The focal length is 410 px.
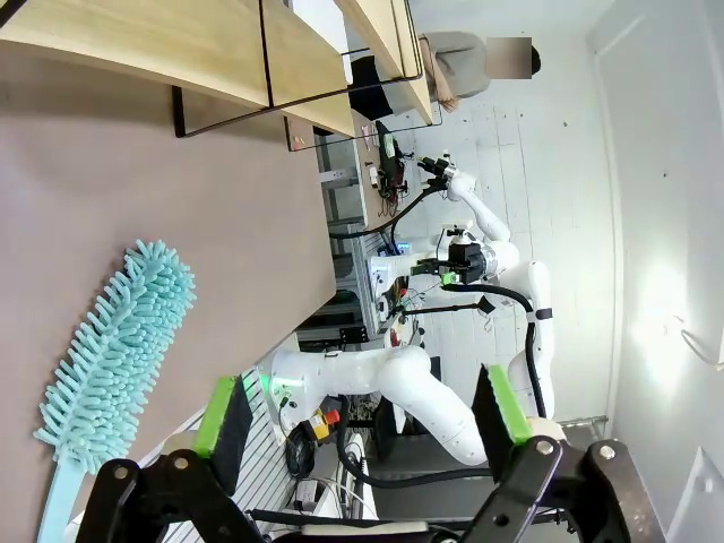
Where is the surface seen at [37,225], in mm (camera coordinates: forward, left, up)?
(316, 323, 52)

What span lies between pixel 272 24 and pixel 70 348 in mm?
504

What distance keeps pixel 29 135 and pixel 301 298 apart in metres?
0.69

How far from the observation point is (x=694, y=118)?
5.460 feet

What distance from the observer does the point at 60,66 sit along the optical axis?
1.068 ft

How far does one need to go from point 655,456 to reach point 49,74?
12.142 ft

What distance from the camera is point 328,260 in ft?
3.68

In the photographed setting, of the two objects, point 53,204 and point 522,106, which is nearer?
point 53,204

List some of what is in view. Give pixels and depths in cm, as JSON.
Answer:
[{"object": "shelves", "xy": [226, 46], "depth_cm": 40.1}, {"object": "duster", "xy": [112, 350], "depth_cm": 37.4}]

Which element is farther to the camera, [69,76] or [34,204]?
[69,76]

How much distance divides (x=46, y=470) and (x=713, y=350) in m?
2.74

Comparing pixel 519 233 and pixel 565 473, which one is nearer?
pixel 565 473

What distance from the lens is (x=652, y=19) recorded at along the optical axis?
176.9 centimetres

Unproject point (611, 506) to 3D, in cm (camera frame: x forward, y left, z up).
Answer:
(7.6, -6.1, -5.6)

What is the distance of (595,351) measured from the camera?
3.47 metres

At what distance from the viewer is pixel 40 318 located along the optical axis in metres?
0.31

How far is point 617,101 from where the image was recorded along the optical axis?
267.6 centimetres

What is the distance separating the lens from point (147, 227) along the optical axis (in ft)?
1.57
